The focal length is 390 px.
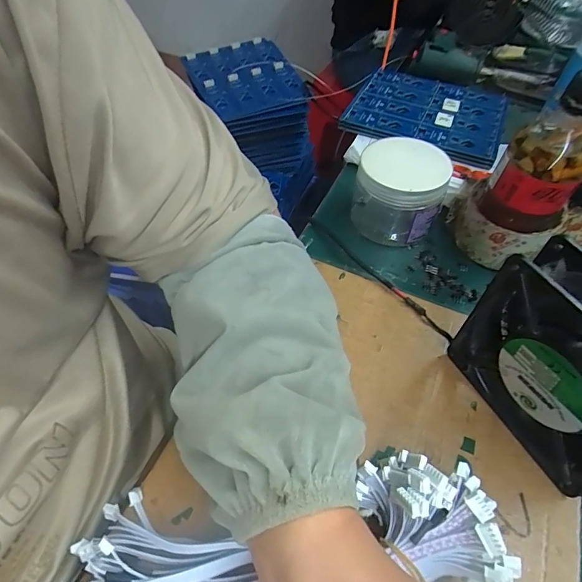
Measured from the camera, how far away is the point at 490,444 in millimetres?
274

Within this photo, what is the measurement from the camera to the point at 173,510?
0.25 meters

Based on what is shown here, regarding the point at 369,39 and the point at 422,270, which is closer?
the point at 422,270

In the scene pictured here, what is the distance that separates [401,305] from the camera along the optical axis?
13.51 inches

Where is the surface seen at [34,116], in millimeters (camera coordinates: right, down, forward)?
(-110, -75, 169)

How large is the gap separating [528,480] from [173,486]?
0.769 feet

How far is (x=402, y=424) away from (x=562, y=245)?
0.15 metres

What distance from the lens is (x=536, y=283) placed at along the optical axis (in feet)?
0.73

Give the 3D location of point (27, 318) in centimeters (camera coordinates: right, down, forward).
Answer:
(-12.7, 1.3, 18.9)

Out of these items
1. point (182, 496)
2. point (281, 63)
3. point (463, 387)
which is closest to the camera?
point (182, 496)

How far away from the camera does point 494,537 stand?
0.20 metres

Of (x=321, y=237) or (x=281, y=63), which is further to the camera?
(x=281, y=63)

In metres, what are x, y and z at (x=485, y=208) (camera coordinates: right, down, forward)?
(0.169, -0.072, 0.342)

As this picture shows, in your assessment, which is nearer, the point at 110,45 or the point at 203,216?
the point at 110,45

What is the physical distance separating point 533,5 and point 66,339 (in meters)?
0.73

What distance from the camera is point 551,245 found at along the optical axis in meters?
0.24

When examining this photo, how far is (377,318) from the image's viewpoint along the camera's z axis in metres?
0.34

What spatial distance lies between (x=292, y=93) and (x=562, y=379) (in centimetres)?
56.4

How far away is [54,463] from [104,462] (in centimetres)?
3.7

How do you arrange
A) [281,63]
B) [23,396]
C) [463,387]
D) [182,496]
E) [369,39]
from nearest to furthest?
[23,396], [182,496], [463,387], [281,63], [369,39]

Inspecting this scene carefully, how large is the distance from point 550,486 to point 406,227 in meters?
0.24

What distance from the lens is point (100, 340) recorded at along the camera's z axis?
0.956 feet

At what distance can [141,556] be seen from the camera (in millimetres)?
224
